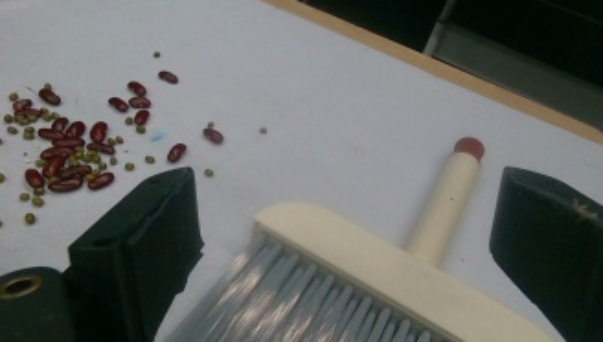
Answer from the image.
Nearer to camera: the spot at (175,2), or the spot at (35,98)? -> spot at (35,98)
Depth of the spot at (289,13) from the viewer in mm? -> 462
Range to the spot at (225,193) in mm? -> 232
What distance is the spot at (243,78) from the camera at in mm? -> 335
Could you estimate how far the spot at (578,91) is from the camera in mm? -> 1488
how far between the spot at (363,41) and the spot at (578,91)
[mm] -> 1399
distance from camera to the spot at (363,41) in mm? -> 500
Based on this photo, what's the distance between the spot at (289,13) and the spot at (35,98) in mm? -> 288
